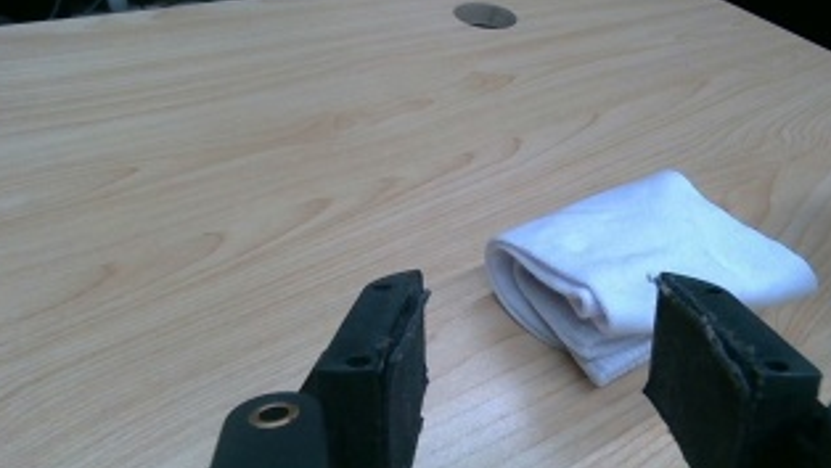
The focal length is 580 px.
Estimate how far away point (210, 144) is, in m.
0.290
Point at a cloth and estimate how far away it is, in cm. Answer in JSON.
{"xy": [575, 265], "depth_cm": 19.8}
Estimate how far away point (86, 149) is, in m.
0.275
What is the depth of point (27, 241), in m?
0.230
